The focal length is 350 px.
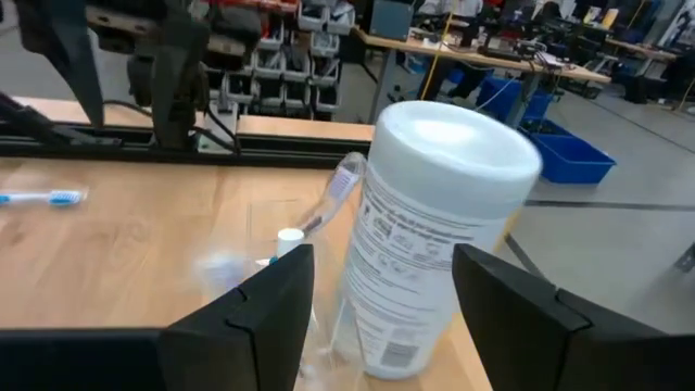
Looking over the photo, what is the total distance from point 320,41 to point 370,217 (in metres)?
1.946

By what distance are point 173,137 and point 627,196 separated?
3.310 m

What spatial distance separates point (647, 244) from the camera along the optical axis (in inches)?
86.24

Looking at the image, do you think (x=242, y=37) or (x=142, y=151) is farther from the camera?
(x=142, y=151)

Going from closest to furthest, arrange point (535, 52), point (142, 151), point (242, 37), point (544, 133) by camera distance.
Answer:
point (242, 37) < point (142, 151) < point (535, 52) < point (544, 133)

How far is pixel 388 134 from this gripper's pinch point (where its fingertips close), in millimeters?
116

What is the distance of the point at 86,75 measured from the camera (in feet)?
0.654

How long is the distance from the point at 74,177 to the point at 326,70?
1.792m

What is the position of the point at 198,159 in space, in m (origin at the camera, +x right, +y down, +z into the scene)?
(-0.221, -0.056, 0.510)

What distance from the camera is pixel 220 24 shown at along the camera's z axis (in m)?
0.263

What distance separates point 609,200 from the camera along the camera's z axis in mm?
2608

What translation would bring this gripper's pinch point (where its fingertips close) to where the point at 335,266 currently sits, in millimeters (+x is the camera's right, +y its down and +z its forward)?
(-27, 60, 289)

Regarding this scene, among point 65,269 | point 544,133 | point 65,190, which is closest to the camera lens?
point 65,269

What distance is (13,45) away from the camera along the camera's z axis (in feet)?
9.059

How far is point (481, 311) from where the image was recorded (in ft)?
0.287

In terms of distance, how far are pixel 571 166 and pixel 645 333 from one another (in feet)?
9.995

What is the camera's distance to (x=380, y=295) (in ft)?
0.822

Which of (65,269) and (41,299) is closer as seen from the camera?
(41,299)

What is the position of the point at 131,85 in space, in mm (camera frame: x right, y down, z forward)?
(-274, -141, 437)

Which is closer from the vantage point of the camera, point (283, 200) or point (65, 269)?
point (65, 269)

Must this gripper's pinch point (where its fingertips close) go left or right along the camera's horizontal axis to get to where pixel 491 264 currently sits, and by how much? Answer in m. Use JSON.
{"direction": "right", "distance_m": 0.026}

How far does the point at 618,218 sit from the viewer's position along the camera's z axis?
2.398 m

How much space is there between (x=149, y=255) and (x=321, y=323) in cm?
19.4

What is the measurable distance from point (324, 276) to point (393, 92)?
3.288m

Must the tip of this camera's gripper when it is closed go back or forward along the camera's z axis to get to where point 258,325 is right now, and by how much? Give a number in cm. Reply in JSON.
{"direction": "back", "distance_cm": 4.8}

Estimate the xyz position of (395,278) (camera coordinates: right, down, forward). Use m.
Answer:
(0.031, 0.055, 0.236)

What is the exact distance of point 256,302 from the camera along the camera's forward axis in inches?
2.66
